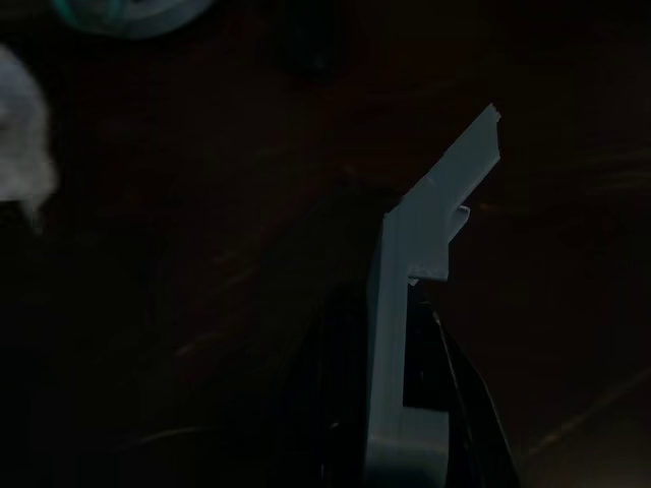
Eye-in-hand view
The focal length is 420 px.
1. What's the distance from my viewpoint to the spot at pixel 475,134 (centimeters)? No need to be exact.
10 cm.
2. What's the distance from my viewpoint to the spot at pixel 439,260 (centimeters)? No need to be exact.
8 cm.
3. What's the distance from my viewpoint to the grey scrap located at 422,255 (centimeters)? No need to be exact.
8 cm.
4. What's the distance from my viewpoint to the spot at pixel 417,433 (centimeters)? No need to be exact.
6 cm.
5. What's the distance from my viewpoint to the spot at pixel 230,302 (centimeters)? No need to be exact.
15 cm.
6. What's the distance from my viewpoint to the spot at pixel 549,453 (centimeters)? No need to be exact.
14 cm.
